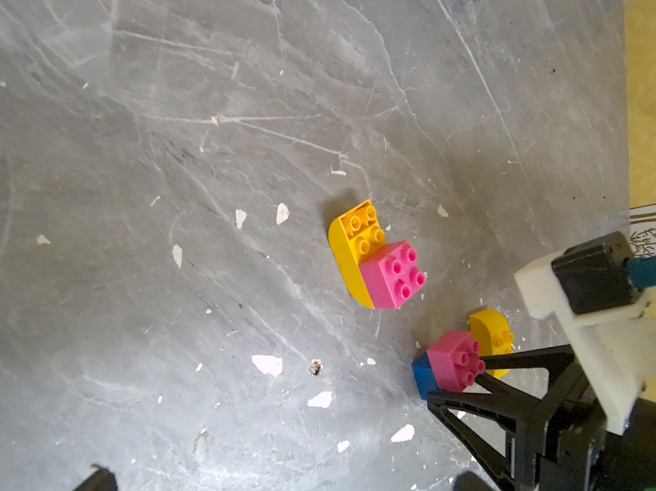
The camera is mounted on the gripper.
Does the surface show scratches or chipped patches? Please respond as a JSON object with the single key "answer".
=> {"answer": "yes"}
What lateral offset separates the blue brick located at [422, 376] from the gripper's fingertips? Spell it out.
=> twelve centimetres to the right
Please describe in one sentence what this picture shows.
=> A black gripper is positioned by a group of pink, blue and yellow toy bricks on a worn grey surface, with another pink and yellow pair lying nearby.
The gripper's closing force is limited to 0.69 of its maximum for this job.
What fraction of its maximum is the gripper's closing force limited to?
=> 0.69 of maximum
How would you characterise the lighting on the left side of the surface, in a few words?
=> Bright, with a soft glare
